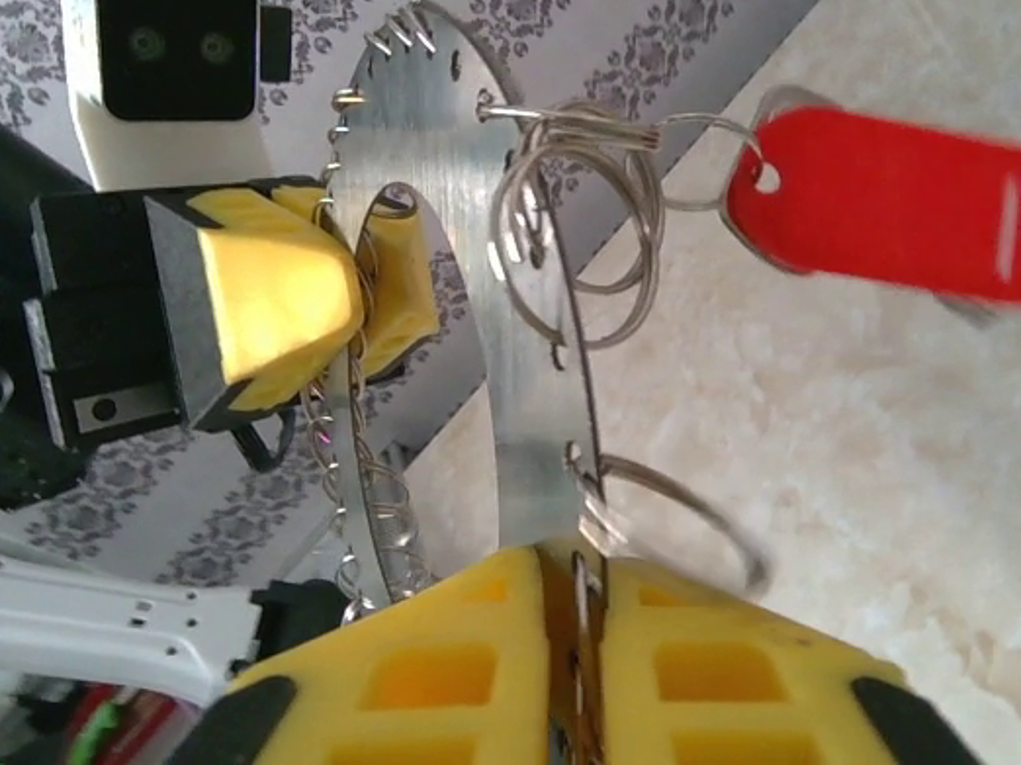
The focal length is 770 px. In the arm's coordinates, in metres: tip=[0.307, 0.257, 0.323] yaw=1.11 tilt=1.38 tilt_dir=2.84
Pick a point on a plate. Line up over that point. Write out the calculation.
Plate: pixel (458, 200)
Where the gripper would land: (578, 594)
Gap right in the picture ≈ 0.009 m, ignoring height (the point only appears left of the landing spot because of the viewpoint)
Gap up in the picture ≈ 0.040 m
Picture right, in the arm's axes = (cos(yaw), sin(yaw)) = (cos(1.11), sin(1.11)) = (0.445, 0.896)
Picture up, in the arm's axes = (-sin(yaw), cos(yaw)) = (-0.896, 0.445)
Move = gap right * picture right + gap up * picture up = 0.009 * (0.445, 0.896) + 0.040 * (-0.896, 0.445) = (-0.032, 0.026) m
Goal = tip + move = (0.307, 0.257) + (-0.032, 0.026) = (0.275, 0.283) m
Length of the move = sqrt((-0.032)^2 + 0.026^2) = 0.041 m
Lined up before moving (within 0.02 m)? 0.041 >= 0.02, so no
